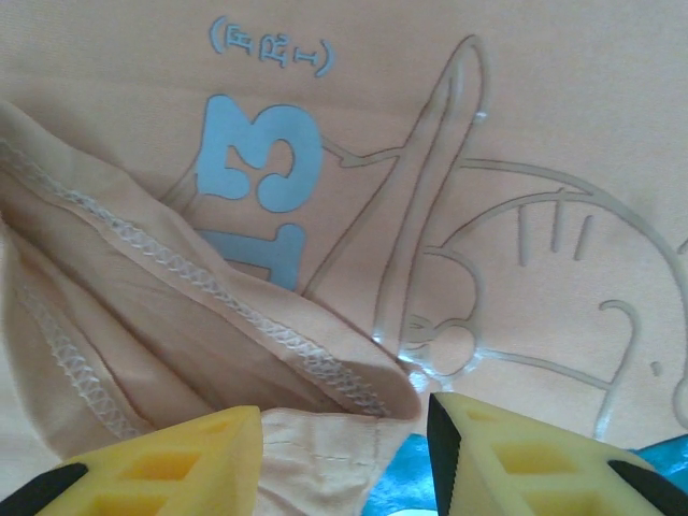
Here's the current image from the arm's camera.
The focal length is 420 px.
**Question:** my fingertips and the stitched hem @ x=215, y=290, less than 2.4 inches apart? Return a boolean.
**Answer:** true

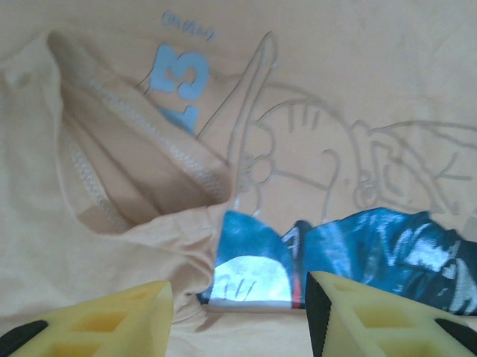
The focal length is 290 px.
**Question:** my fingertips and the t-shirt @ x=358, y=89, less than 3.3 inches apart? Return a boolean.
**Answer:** false

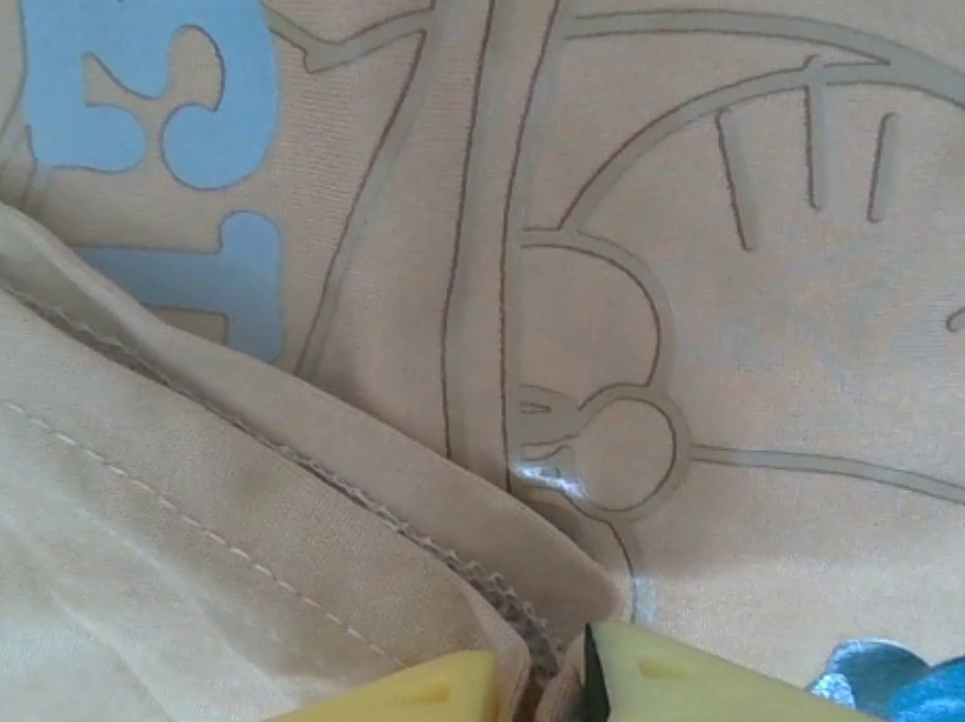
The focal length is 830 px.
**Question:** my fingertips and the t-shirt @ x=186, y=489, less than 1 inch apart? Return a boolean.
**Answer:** false

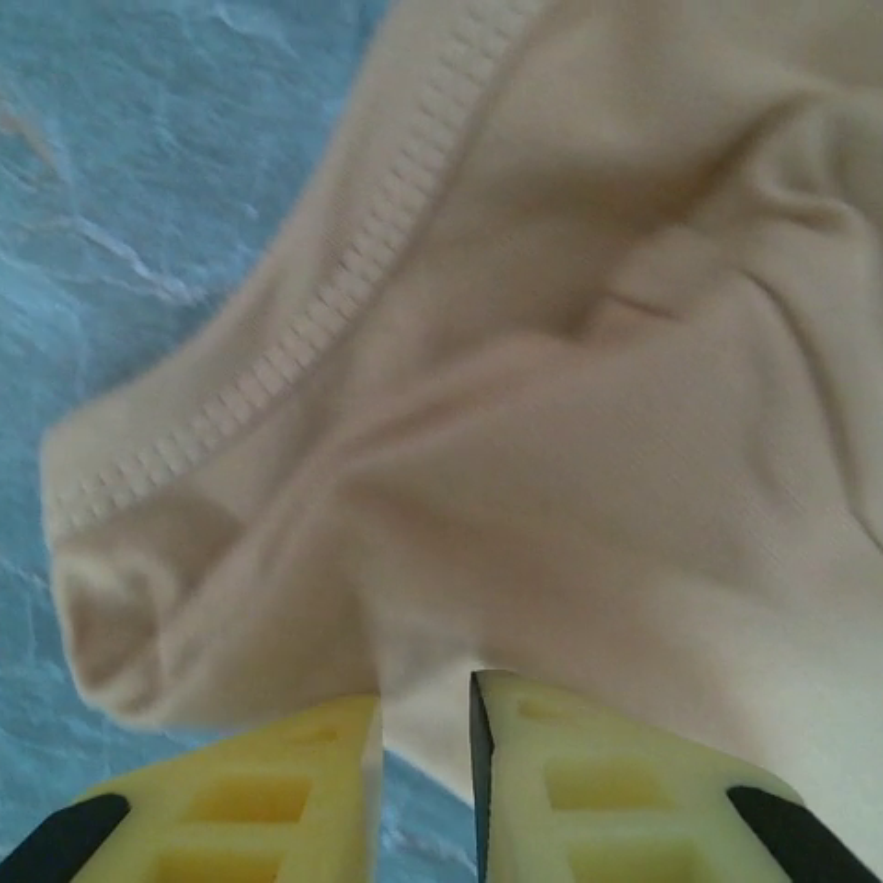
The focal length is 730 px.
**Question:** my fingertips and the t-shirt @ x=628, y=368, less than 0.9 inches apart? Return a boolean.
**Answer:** false

